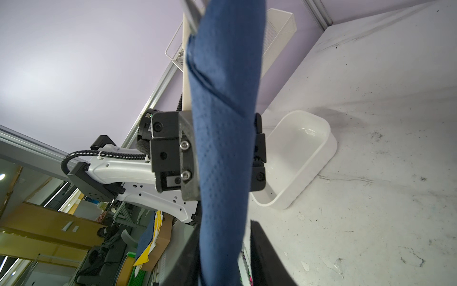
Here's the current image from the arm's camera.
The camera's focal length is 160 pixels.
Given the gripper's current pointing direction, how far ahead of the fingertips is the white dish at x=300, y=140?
about 13.4in
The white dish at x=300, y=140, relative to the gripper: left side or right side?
right
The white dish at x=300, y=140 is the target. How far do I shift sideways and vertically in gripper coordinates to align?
right by 8.5in / down by 4.8in
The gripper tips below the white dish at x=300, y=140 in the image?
yes
